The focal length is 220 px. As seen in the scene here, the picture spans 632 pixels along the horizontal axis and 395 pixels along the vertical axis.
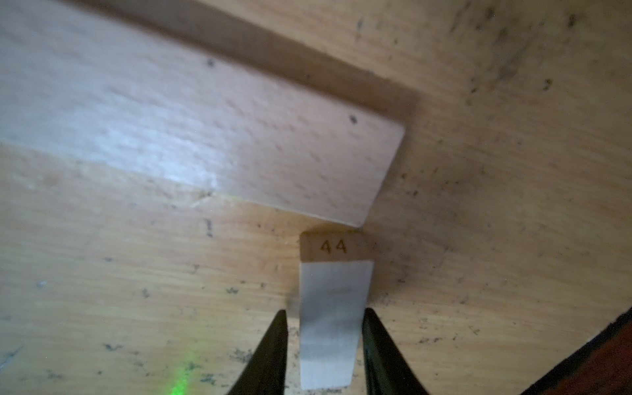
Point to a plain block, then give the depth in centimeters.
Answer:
(333, 247), 7.3 centimeters

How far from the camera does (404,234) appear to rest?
8.1 centimetres

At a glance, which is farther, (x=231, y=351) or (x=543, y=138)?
(x=231, y=351)

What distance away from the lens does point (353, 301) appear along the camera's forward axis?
0.255 ft

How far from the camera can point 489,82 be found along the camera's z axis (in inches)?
2.40

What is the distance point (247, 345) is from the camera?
0.101 metres

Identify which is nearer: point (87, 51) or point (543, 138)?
point (87, 51)

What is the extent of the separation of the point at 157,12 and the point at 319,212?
0.058 m

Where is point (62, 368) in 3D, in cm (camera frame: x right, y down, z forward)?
(-11.3, 7.1, 9.8)

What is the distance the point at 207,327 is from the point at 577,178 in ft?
0.490

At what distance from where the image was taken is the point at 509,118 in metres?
0.066

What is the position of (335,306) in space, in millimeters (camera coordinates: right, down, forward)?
(6, 36, 78)

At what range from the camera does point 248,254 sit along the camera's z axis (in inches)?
3.09

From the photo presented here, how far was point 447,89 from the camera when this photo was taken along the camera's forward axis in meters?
0.061

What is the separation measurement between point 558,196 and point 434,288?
2.13 inches

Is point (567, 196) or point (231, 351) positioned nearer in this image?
point (567, 196)

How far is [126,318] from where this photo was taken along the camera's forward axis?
3.44 inches

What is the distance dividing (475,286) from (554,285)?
40mm
